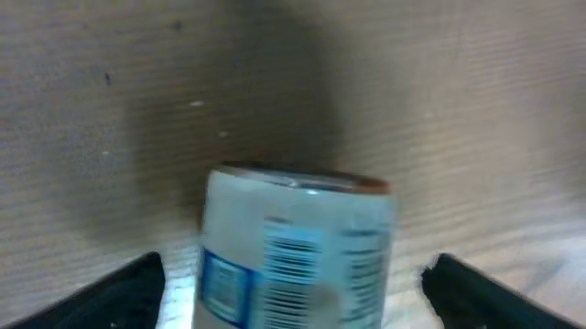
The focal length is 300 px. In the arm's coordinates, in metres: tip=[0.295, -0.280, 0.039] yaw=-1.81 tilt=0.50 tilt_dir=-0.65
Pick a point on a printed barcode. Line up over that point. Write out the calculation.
Printed barcode: at (292, 256)
Where the gripper would land: (292, 269)
Offset right in the picture ≈ -0.004 m
Offset up in the picture ≈ 0.009 m
Picture right, in the arm's axes = (cos(yaw), sin(yaw)) = (cos(-1.81), sin(-1.81)) = (-0.237, -0.972)
Picture up, in the arm's axes = (-sin(yaw), cos(yaw)) = (0.972, -0.237)
Move = offset right × picture right + offset up × picture up = -0.004 × (-0.237, -0.972) + 0.009 × (0.972, -0.237) = (0.010, 0.002) m
Target = tip + move = (0.295, -0.280) + (0.010, 0.002) = (0.305, -0.278) m
Distance to move = √(0.010² + 0.002²) = 0.010 m
Lined up already (within 0.02 m)? 0.010 < 0.02, so yes
